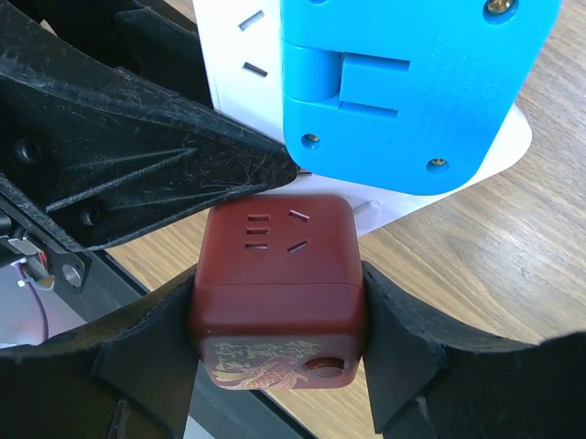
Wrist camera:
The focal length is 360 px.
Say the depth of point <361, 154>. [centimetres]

9.9

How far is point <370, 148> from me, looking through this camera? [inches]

3.8

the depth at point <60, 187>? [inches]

4.3

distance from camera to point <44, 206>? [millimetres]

105

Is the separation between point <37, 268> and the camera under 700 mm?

yes

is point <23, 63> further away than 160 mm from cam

no

